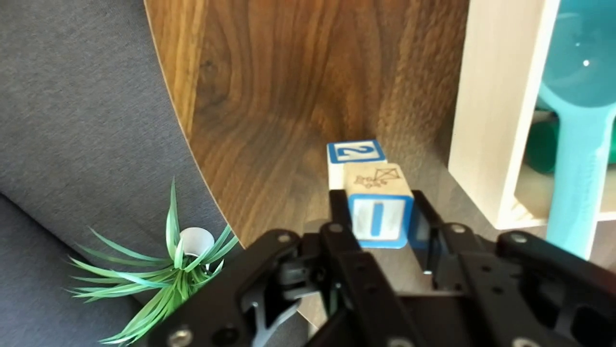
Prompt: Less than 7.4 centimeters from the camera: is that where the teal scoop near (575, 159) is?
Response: No.

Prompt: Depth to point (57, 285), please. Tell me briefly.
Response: Somewhere near 95.2 centimeters.

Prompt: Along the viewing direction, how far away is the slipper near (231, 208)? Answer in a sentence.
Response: I can't see the slipper here.

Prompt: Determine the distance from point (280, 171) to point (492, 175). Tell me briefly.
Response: Around 11.7 centimeters.

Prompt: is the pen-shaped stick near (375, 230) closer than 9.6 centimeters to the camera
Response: I'd need a view that shows the pen-shaped stick, and this one doesn't.

